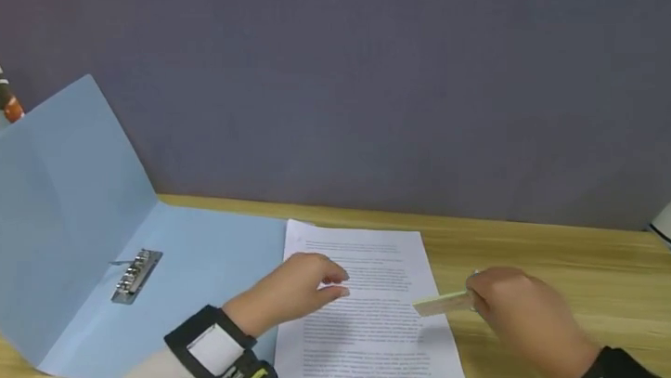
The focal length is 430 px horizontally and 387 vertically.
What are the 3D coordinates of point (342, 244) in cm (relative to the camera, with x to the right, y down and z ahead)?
(0.9, 9.2, 65.4)

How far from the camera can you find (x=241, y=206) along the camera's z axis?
682 millimetres

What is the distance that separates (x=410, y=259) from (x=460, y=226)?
0.389 feet

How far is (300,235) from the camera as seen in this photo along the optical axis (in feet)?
2.154

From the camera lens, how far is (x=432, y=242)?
678 mm

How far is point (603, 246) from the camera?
70.7cm

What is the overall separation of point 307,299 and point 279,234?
24.3 cm

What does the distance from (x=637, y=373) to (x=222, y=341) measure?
0.311 metres

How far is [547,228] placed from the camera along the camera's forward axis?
0.733 meters

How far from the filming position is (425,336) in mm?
540

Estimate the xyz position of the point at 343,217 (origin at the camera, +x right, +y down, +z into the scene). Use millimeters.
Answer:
(12, 51, 695)

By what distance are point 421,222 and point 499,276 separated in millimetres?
305

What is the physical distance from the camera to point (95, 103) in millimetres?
531

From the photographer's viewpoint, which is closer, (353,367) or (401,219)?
(353,367)

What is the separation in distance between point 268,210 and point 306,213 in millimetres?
61

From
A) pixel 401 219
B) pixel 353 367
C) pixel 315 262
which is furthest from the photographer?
pixel 401 219

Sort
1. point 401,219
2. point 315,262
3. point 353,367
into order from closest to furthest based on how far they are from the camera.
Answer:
point 315,262 < point 353,367 < point 401,219

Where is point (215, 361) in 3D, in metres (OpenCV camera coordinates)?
(-0.097, 0.156, 0.348)

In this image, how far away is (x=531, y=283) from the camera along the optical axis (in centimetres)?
39.1

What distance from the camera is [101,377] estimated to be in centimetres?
44.6

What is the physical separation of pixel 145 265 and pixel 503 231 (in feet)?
1.771
